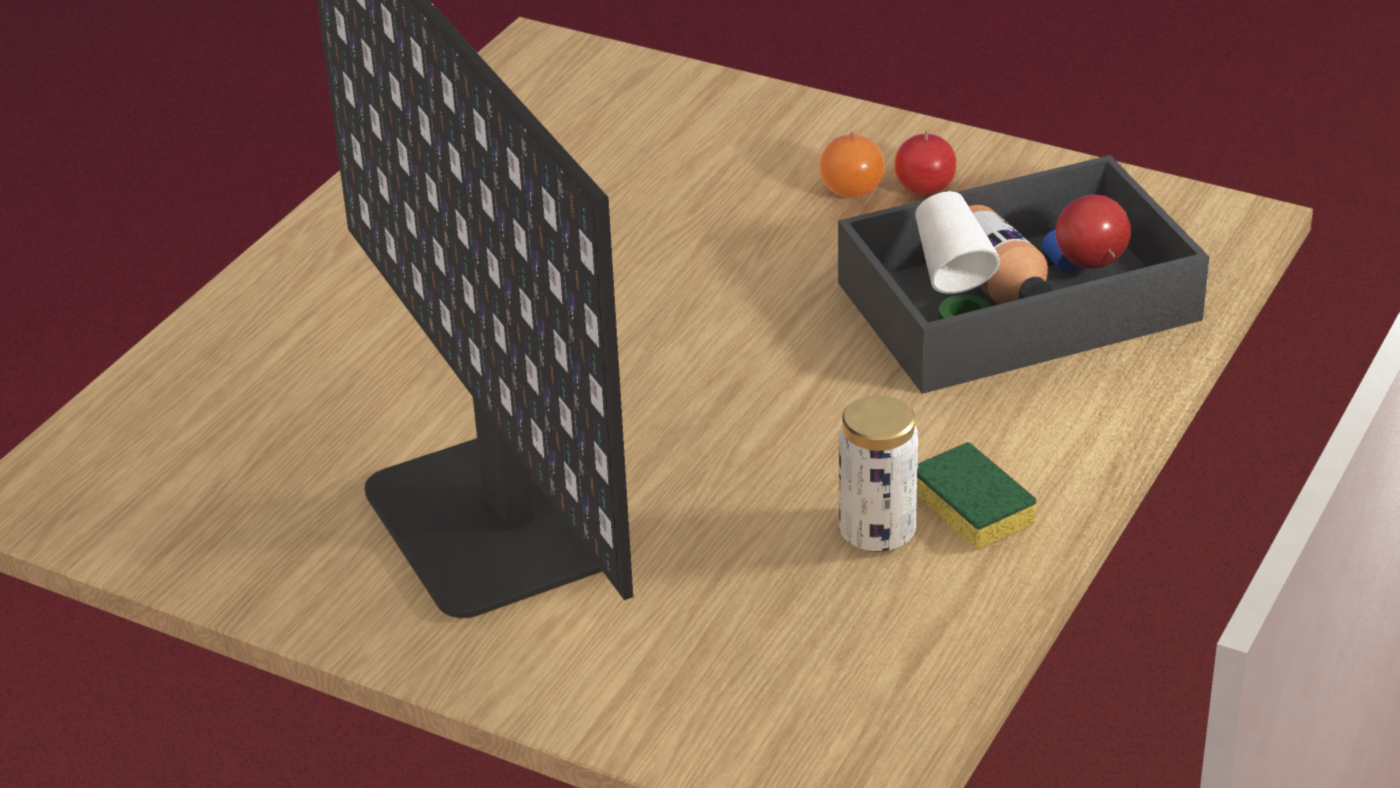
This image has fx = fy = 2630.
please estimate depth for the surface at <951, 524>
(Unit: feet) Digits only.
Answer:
7.6
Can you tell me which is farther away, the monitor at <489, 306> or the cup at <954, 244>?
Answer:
cup
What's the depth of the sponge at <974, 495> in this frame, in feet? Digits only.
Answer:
7.6
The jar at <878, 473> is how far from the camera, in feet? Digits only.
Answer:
7.3
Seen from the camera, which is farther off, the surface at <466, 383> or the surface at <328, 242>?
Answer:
surface at <328, 242>
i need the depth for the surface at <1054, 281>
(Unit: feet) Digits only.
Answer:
8.6
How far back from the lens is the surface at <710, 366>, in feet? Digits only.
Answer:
8.3
